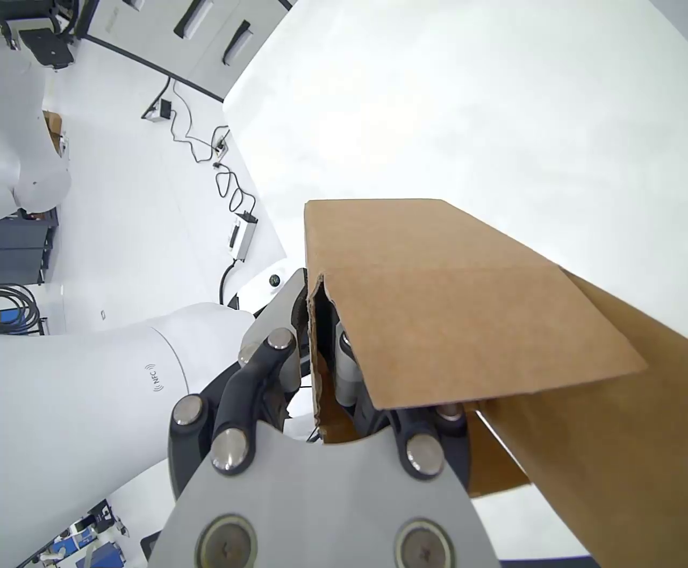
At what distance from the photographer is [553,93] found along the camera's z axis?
0.266 meters

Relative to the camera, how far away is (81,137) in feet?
8.935

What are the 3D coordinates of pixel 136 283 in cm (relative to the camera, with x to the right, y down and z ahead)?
(-171.0, 1.4, 222.0)

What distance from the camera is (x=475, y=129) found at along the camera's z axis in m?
0.317

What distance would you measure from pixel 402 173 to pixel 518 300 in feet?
1.147

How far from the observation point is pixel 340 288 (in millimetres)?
71

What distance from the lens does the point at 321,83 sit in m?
0.428

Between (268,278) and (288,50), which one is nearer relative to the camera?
(288,50)

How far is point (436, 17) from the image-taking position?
32.1 cm

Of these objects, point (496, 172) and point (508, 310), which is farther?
point (496, 172)

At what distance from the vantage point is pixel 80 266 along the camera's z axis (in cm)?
283.7

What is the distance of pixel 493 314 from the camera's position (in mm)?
68

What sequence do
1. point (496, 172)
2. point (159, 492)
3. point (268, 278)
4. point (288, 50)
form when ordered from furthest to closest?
point (159, 492) > point (268, 278) > point (288, 50) > point (496, 172)

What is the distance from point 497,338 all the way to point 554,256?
1.040ft

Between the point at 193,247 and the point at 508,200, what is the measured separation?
6.226 feet

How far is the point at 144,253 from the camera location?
2126mm

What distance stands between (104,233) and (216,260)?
1.802 meters

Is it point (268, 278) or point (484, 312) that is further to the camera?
point (268, 278)

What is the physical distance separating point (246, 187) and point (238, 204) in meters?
0.116

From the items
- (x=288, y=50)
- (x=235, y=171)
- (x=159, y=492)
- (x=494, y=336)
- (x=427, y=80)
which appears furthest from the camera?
(x=159, y=492)

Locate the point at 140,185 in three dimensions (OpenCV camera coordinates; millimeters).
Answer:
(-1612, -809, 2107)

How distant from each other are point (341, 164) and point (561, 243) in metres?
0.331

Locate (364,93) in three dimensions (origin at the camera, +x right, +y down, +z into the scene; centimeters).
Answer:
(5.3, -29.8, 39.1)
